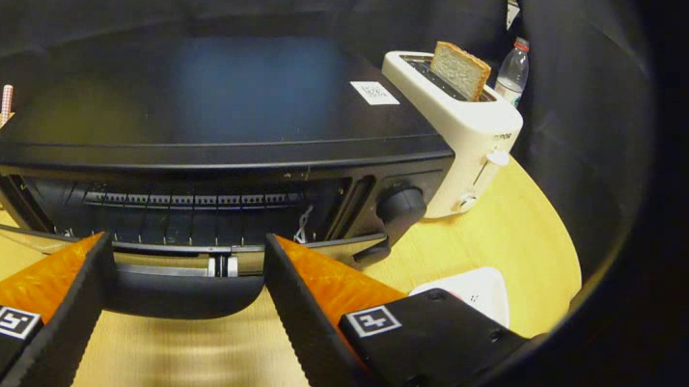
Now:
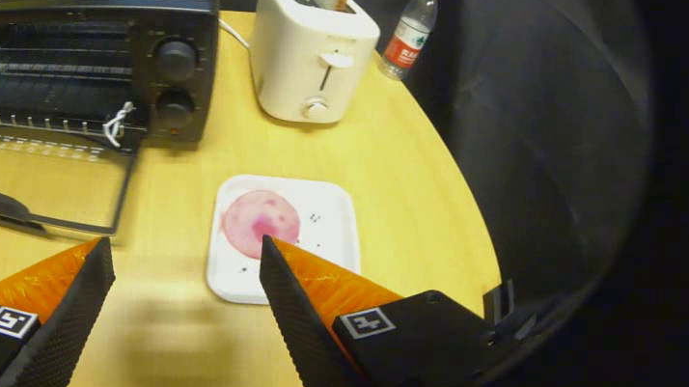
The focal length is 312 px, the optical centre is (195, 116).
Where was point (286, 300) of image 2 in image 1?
on the gripper
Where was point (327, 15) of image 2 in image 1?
[479, 109]
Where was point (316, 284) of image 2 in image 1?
on the gripper
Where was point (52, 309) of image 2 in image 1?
on the gripper
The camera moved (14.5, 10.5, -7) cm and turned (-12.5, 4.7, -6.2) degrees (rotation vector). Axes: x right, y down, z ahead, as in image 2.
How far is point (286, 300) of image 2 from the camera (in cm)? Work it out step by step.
Same point in image 1: it moves with the camera, so can't triangulate
Depth by eye: about 9.4 cm
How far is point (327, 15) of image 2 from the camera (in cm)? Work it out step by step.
Same point in image 1: (479, 109)
Lens distortion: too large to triangulate
Depth by eye: about 31.8 cm
